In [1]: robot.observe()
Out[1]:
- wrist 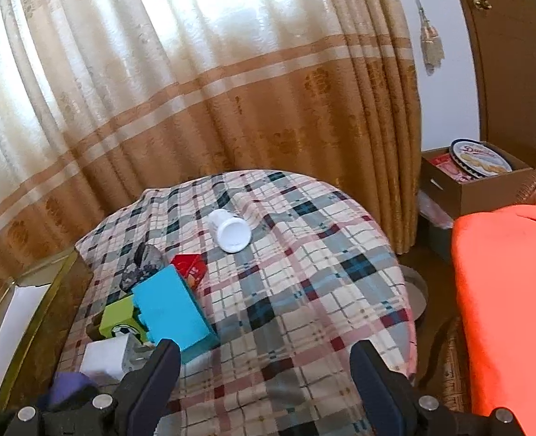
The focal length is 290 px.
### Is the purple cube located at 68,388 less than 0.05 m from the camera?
no

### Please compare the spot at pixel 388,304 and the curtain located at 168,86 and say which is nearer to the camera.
the spot at pixel 388,304

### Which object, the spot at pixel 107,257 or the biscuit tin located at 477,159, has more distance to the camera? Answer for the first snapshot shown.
the biscuit tin located at 477,159

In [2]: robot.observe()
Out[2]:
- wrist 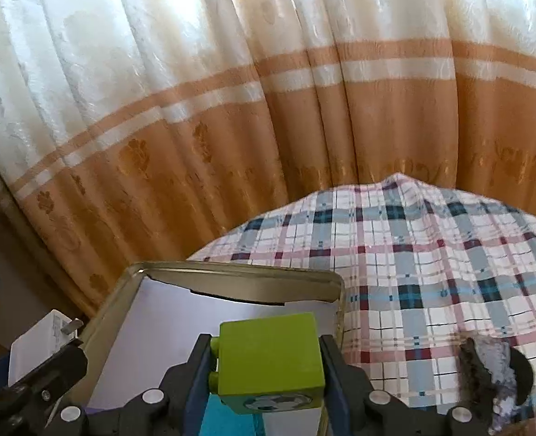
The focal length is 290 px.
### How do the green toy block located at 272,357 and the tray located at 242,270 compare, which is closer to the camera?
the green toy block

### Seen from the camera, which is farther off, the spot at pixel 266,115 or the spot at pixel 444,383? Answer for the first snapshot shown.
the spot at pixel 266,115

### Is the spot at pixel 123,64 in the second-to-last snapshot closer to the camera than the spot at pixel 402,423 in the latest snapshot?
no

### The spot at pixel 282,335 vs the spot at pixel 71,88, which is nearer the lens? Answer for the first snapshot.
the spot at pixel 282,335

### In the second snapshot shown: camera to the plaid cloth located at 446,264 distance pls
~0.219 m

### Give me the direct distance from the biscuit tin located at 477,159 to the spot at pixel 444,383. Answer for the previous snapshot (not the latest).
~0.826 m

